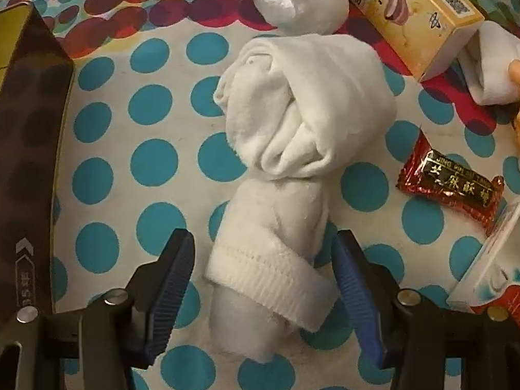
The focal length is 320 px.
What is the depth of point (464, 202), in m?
0.125
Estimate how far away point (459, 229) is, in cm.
13.5
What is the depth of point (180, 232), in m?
0.112
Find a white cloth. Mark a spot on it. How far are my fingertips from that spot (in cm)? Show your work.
Where the fingertips would meet: at (261, 233), depth ≈ 13.1 cm
White cloth: at (302, 103), depth ≈ 10.3 cm
Ahead = object depth - fingertip depth = 10.3 - 13.1 = -2.8 cm
Right of the fingertips ≈ 1.4 cm
Down from the fingertips ≈ -5.0 cm
Straight-line distance = √(ahead² + right² + down²) = √((-2.8)² + 1.4² + (-5.0)²) = 5.9 cm
